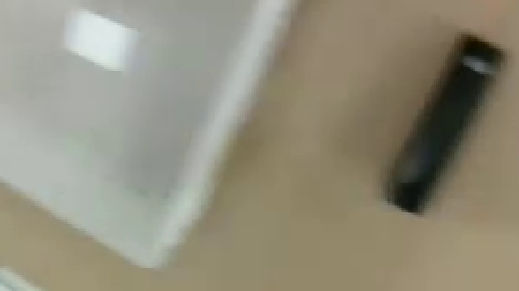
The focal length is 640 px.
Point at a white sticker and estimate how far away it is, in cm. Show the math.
Pixel: (97, 39)
Endpoints: (91, 60), (108, 17)
Size in the image = √((108 - 91)² + (60 - 17)²) = 46 px
Physical size ≈ 3.6 cm
Distance from the camera = focal length × physical size / size in the image = 640 × 3.6 / 46 = 50.1 cm
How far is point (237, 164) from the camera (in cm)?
46.5
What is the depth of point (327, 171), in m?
0.44
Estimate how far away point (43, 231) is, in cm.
55.9
